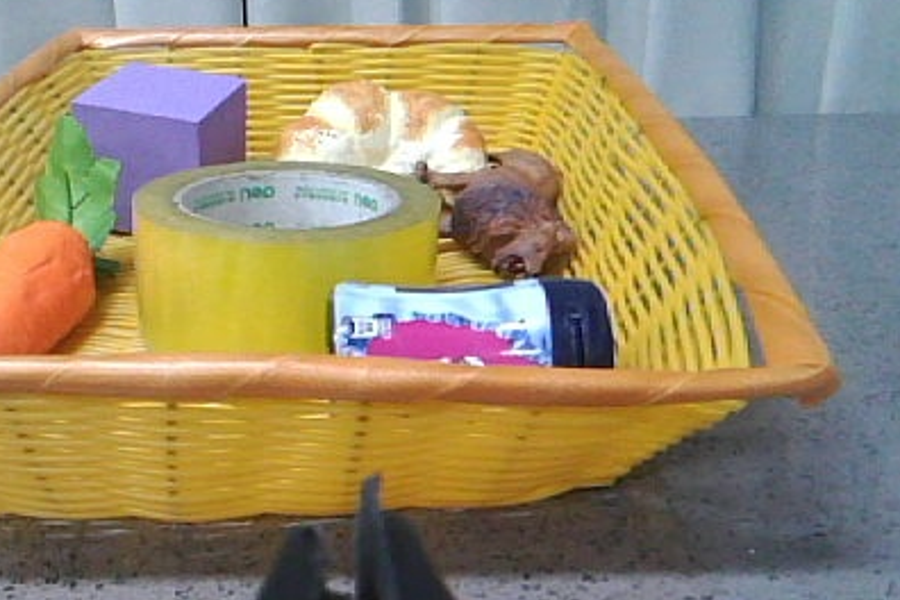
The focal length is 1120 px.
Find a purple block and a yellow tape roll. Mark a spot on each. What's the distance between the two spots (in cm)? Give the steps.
Purple block: at (162, 119), depth ≈ 47.6 cm
Yellow tape roll: at (242, 244), depth ≈ 35.4 cm
Difference across the image ≈ 7.4 cm
Depth difference = 47.6 - 35.4 = 12.2 cm
Straight-line distance = √(difference across the image² + depth difference²) = √(7.4² + 12.2²) = 14.3 cm
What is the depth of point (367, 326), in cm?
30.9
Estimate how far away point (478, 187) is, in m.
0.47
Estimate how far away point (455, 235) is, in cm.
47.9
